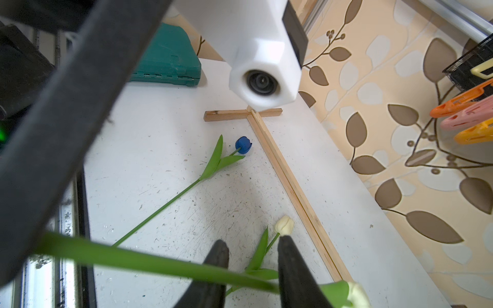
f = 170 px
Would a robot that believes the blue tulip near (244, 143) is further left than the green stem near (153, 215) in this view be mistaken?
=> yes
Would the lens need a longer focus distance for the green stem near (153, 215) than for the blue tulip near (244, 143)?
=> no
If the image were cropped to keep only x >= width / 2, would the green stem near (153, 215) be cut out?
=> yes
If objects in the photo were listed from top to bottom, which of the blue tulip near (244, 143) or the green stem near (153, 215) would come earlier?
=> the blue tulip
